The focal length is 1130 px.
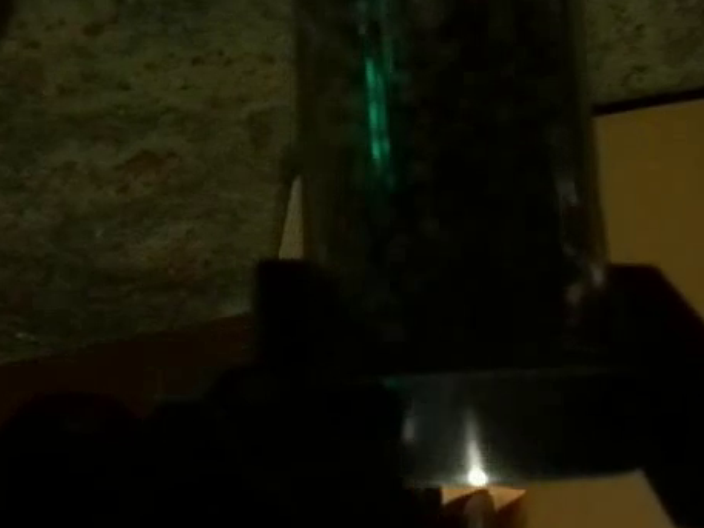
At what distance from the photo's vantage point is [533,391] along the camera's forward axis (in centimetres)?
13.7

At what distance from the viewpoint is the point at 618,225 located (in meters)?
0.390

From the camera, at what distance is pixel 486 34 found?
14.9 centimetres

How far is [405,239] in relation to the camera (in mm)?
145

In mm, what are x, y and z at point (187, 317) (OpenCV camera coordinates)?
(-68, 22, 462)

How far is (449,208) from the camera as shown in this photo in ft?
0.476

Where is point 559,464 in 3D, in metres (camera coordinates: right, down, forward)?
(0.024, 0.024, 0.139)

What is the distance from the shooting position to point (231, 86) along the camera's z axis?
0.337 meters

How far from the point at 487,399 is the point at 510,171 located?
0.030m

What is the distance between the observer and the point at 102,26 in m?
0.297

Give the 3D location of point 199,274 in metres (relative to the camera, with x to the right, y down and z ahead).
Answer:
(-0.059, 0.004, 0.431)

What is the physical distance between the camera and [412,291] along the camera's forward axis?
0.145 m

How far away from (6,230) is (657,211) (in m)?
0.219

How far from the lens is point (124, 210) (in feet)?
1.240
